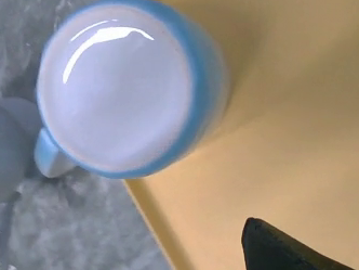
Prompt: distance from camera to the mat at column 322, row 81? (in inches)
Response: 9.4 in

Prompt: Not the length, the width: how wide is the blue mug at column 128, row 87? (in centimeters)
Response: 8.1 cm

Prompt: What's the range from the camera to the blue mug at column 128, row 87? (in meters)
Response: 0.184 m

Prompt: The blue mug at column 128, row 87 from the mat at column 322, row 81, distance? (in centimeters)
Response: 12.3 cm

